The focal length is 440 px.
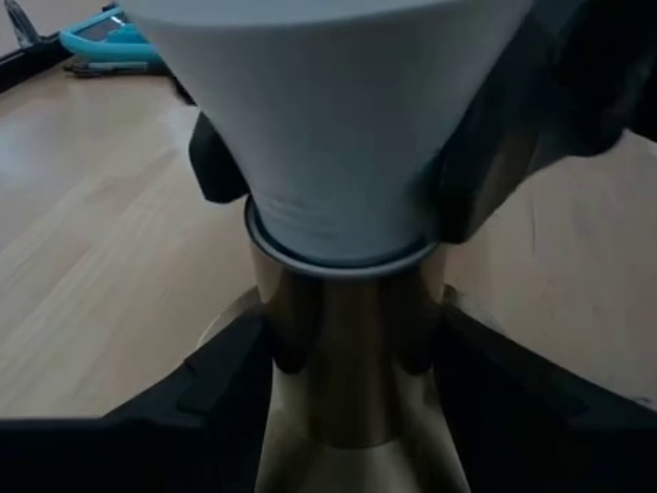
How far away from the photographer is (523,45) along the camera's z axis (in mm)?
68

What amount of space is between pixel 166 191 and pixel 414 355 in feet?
0.605

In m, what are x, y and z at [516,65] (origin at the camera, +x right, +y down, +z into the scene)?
(0.028, -0.027, 0.067)

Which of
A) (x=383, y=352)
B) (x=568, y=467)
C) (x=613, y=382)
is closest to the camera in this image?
(x=568, y=467)

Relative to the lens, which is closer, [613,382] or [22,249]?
[613,382]

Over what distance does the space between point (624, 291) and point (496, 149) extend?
134mm

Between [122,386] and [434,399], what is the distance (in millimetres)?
102

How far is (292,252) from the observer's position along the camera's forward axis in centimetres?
7.7

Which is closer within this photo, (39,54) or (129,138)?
(129,138)

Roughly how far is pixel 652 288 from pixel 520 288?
47mm

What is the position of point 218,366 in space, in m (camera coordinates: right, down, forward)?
(-0.018, 0.020, 0.072)

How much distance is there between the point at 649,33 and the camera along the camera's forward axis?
0.253ft

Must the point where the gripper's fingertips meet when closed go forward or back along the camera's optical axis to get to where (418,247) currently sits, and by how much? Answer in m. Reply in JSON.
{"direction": "back", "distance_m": 0.033}

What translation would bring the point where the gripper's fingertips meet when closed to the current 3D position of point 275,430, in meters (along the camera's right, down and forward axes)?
(-0.020, 0.030, 0.008)

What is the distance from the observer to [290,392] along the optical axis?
0.346 ft

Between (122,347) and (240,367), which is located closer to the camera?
(240,367)

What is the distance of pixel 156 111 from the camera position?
32.1cm

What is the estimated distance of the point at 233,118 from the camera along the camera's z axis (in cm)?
6.0

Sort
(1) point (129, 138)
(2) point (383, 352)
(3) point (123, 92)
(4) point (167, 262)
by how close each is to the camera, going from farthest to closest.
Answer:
(3) point (123, 92) → (1) point (129, 138) → (4) point (167, 262) → (2) point (383, 352)

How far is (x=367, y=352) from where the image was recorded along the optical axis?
3.42 inches

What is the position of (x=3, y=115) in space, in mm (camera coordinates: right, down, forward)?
(-254, -102, 334)

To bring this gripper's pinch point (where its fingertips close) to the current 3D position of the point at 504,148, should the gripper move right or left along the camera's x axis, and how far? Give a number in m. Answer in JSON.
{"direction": "right", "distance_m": 0.020}

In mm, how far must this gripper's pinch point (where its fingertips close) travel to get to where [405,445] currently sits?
35

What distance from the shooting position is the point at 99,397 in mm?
143

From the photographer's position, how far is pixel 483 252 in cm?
18.6

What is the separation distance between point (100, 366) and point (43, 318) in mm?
40

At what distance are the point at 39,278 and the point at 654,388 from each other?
0.233 m
